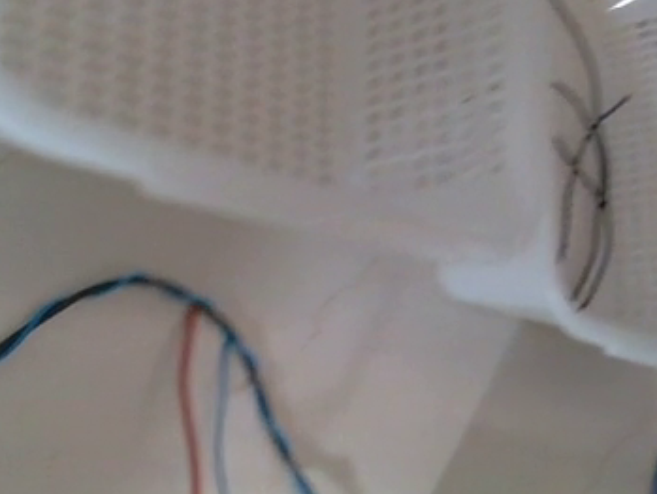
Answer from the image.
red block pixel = not in view
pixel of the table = (14, 408)
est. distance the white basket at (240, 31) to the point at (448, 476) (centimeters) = 27.3
